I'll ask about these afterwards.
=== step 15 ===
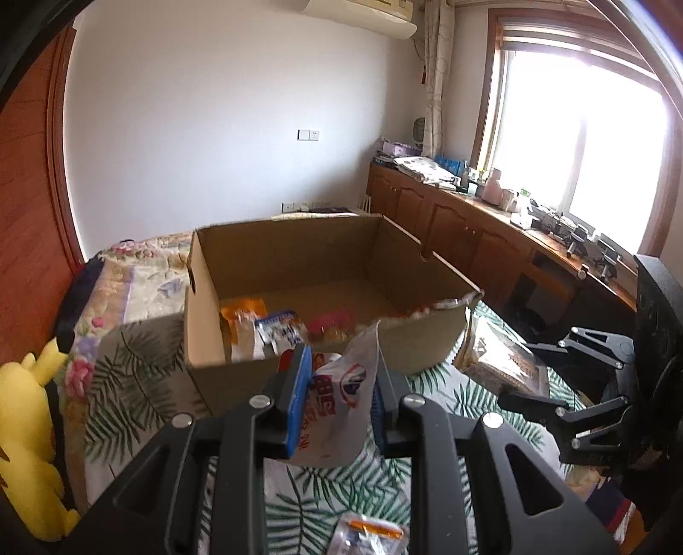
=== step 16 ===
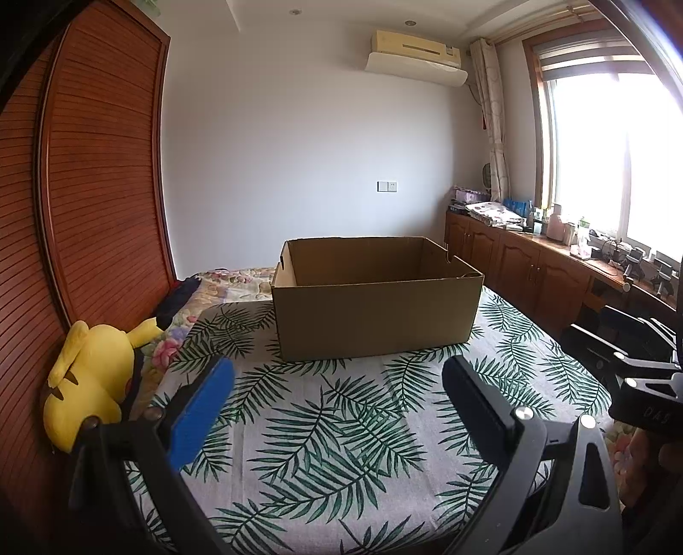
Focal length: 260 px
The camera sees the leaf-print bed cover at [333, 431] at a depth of twenty-six centimetres.
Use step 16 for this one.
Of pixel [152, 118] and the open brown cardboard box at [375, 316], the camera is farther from pixel [152, 118].
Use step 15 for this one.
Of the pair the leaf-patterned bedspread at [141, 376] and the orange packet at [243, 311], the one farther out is the orange packet.
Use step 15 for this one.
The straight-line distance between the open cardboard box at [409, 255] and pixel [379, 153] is two hundred four centimetres.
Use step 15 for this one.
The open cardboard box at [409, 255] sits thirty-nine centimetres from the camera.
